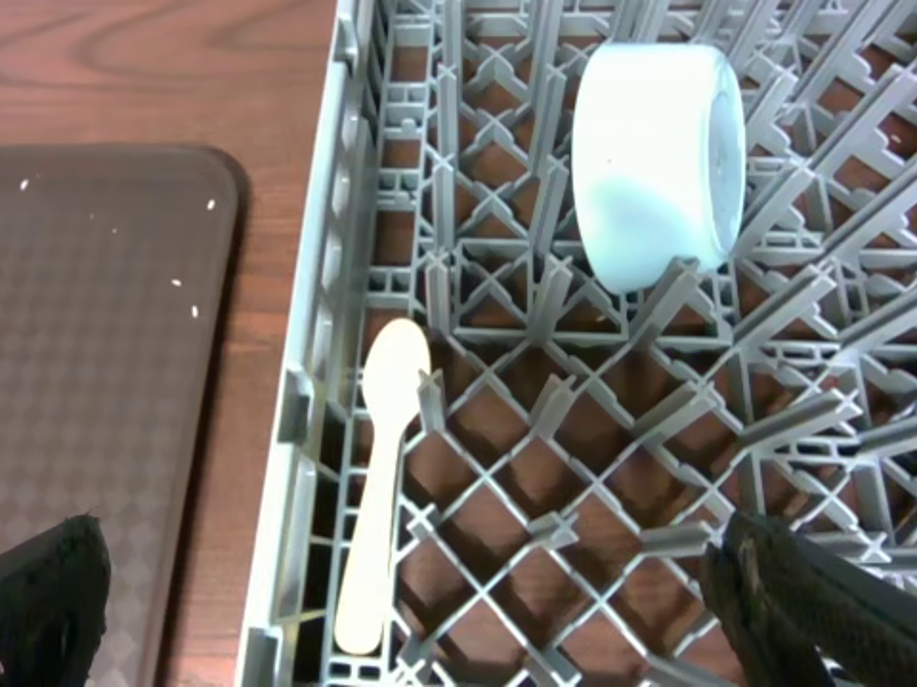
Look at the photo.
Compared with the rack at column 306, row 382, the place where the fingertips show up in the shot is lower.
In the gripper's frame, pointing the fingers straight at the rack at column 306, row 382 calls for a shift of 2 in to the left and 2 in down.
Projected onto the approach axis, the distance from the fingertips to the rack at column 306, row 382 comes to 6 in.
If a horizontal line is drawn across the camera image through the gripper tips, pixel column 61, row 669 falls below it.
